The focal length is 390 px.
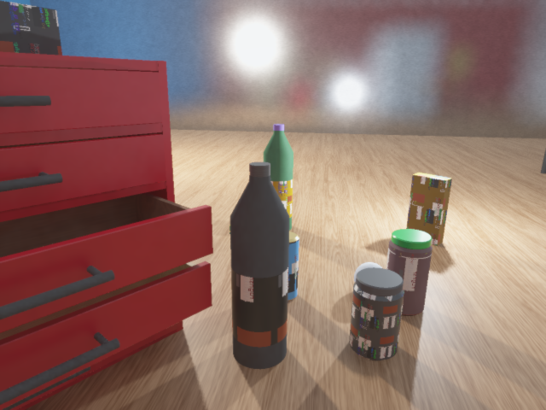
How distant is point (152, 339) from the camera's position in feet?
2.109

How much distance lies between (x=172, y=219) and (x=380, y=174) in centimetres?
161.1

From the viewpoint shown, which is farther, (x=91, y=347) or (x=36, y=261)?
(x=91, y=347)

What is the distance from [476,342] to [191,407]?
48.3 centimetres

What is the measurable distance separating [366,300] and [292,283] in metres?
0.213

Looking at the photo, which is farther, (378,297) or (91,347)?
(378,297)

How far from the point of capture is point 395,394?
22.02 inches

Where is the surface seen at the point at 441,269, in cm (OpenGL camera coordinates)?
(40.4, -15.4, -94.4)

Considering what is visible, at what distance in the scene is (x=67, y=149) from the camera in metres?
0.487

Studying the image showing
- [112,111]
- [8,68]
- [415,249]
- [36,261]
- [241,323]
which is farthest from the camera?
[415,249]

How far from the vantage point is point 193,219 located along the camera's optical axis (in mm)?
518

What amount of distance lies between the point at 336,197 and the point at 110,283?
1181 mm

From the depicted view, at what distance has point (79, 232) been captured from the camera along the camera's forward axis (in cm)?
60.5

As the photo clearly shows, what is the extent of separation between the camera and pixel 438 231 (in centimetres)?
107.0

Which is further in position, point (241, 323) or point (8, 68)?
point (241, 323)

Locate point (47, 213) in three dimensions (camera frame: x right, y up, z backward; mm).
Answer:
(-324, -13, -566)

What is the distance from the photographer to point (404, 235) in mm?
735

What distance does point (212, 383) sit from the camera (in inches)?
22.63

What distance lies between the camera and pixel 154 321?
0.514 m

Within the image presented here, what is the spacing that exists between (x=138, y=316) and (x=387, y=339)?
0.372 metres

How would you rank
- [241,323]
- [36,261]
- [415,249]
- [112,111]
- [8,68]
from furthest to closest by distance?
1. [415,249]
2. [241,323]
3. [112,111]
4. [8,68]
5. [36,261]

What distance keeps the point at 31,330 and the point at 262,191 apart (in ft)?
1.020

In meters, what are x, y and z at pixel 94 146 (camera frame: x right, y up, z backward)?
(-0.232, 0.076, -0.510)
